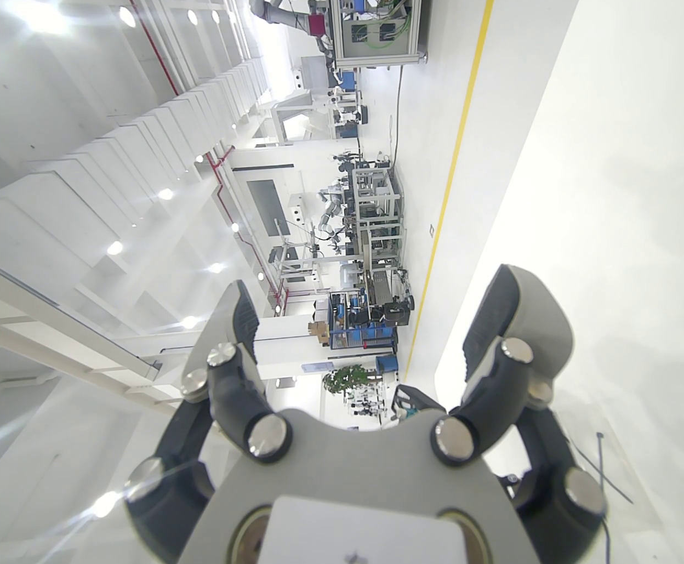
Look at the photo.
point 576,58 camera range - 0.203 m
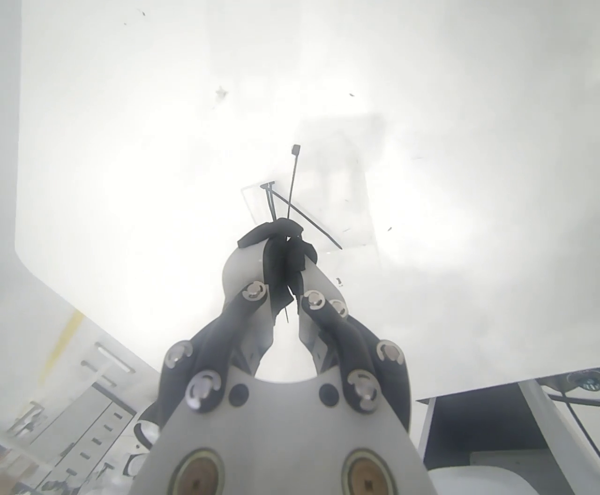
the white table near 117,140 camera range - 0.228 m
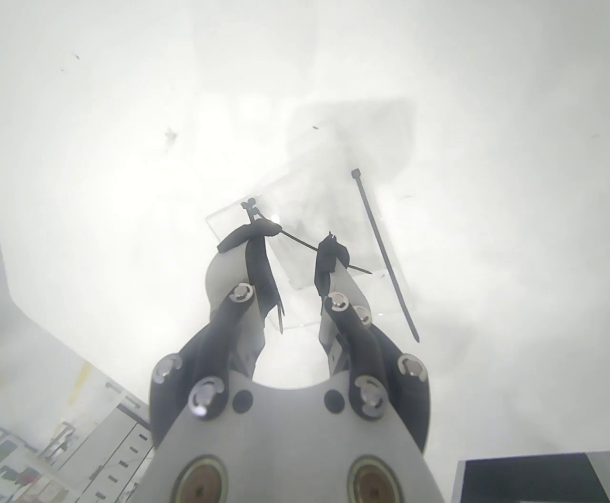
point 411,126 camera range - 0.114 m
